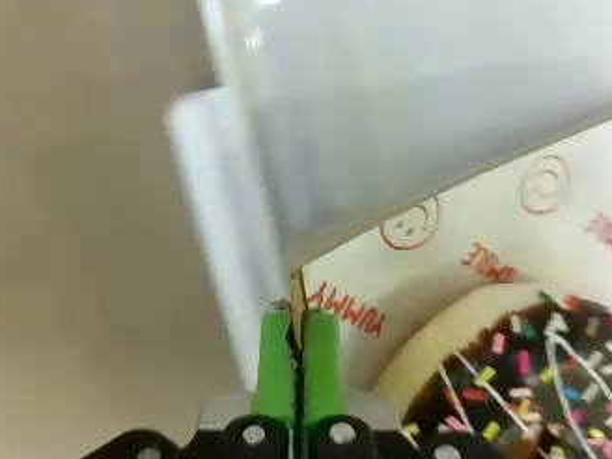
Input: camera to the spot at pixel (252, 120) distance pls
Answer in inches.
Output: 7.5 in, roughly.
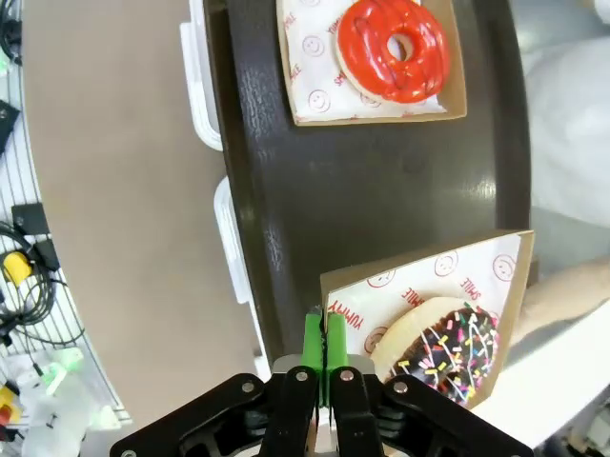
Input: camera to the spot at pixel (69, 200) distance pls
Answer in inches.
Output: 15.8 in, roughly.
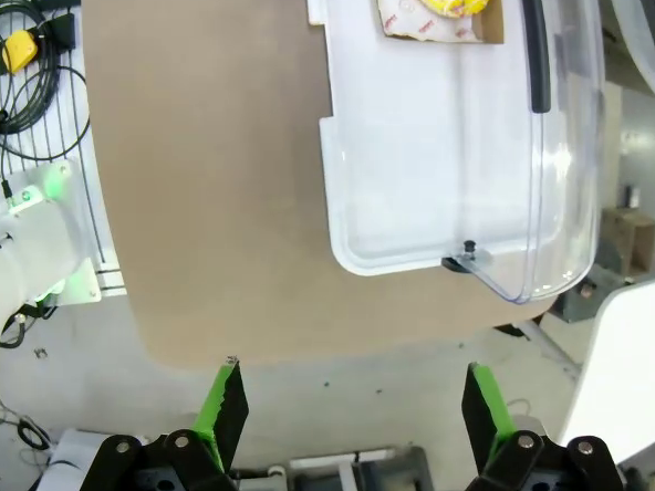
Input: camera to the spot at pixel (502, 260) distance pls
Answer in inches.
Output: 18.7 in, roughly.
